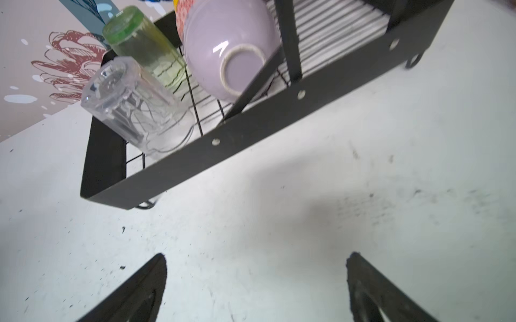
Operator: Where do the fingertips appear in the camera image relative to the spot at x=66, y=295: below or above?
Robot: Above
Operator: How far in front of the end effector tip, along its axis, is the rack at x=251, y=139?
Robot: 5.1 inches
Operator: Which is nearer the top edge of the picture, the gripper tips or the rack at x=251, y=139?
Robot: The rack at x=251, y=139
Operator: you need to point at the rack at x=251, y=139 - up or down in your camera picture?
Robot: Up
